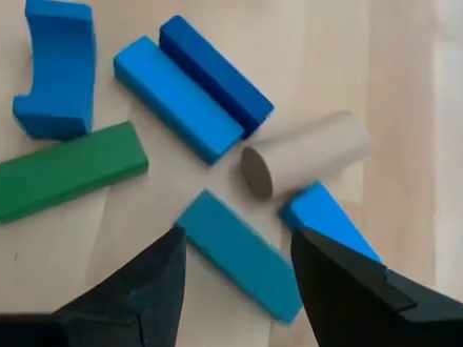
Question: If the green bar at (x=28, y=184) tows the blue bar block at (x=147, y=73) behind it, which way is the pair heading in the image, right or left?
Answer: left

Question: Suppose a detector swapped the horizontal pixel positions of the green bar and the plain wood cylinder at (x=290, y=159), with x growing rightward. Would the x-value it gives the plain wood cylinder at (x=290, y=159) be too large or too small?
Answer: too small

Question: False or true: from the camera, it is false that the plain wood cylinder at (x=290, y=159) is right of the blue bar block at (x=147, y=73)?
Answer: false

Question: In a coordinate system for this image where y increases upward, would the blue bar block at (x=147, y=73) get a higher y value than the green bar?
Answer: yes

